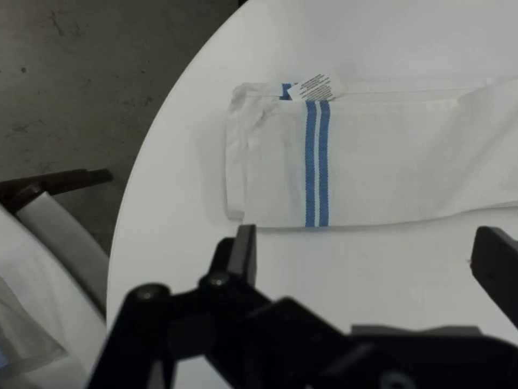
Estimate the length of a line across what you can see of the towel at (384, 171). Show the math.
Physical span: about 15.8 cm
Edges: (381, 80), (386, 224)
Span in the image = sqrt((386 - 381)^2 + (224 - 80)^2) = 144 px
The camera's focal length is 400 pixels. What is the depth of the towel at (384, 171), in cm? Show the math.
Distance = focal length * physical span / span in the image = 400 * 15.8 / 144 = 43.9 cm
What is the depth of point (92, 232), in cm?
114.2
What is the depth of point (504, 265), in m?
0.140
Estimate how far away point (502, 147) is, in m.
0.447
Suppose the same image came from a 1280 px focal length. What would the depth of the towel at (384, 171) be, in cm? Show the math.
Distance = focal length * physical span / span in the image = 1280 * 15.8 / 144 = 140.4 cm
